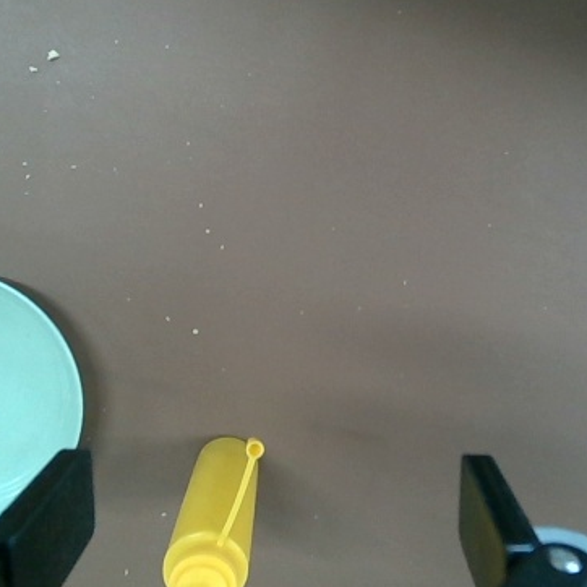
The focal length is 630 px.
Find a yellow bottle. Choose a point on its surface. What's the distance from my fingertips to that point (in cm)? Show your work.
Where the fingertips would meet: pixel (282, 468), depth ~ 16.4 cm
Yellow bottle: pixel (209, 548), depth ~ 34.2 cm
Ahead = object depth - fingertip depth = 34.2 - 16.4 = 17.8 cm
Right of the fingertips ~ -5.2 cm
Down from the fingertips ~ 11.0 cm
Total distance = sqrt(ahead**2 + right**2 + down**2) = sqrt(17.8**2 + (-5.2)**2 + 11.0**2) = 21.6 cm
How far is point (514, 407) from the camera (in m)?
0.494
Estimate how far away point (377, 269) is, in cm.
48.0
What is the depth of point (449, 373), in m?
0.489
